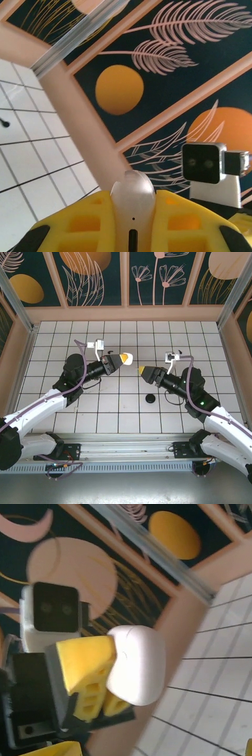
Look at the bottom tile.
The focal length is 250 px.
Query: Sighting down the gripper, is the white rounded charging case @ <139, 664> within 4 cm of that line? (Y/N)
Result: Y.
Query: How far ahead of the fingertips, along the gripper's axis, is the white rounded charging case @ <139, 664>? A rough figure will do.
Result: I'd say 5 cm.
